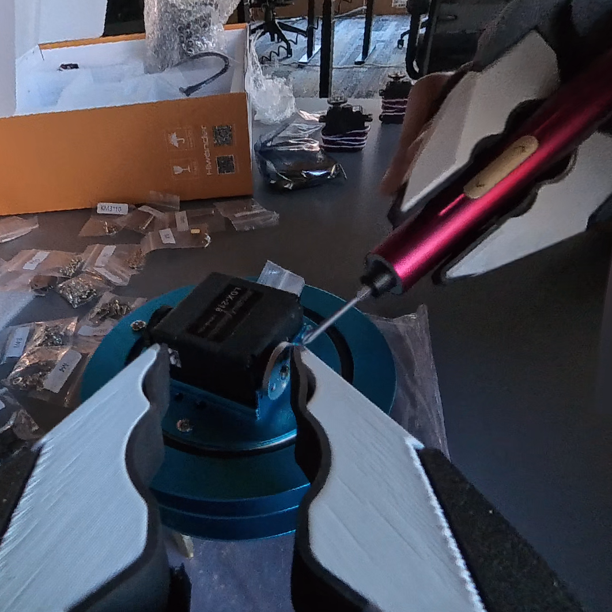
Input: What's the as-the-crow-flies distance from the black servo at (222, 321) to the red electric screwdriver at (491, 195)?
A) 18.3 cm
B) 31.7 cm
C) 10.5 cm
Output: C
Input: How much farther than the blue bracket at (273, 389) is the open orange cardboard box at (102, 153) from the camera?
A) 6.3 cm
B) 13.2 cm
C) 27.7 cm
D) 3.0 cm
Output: C
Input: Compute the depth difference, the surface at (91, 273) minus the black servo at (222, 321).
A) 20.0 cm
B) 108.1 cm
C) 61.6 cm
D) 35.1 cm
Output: A
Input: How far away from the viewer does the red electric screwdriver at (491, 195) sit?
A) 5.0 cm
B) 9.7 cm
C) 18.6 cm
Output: C
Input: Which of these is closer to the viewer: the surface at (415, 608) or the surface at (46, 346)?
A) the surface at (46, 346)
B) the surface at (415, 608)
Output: B
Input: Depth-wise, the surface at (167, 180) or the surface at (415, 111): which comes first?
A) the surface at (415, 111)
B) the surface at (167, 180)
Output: A
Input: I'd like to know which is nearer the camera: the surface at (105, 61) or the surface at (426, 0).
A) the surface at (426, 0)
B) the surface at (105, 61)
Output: B
